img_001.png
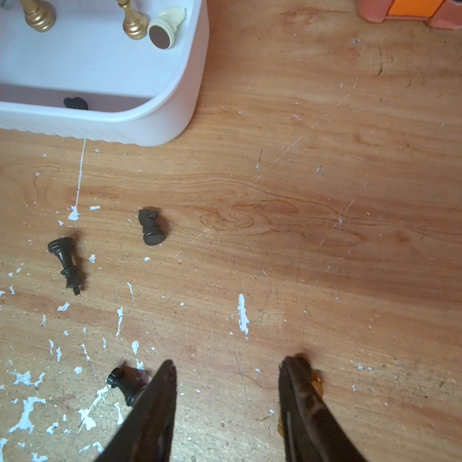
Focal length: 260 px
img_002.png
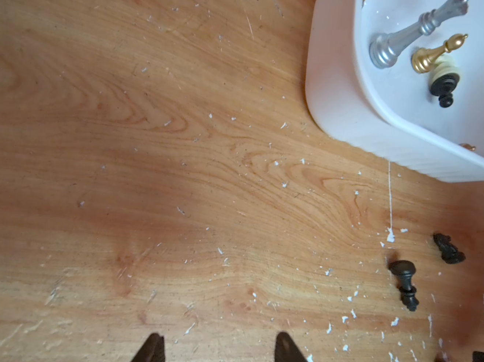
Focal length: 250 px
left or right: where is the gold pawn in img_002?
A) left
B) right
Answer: B
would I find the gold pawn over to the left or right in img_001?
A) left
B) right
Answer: A
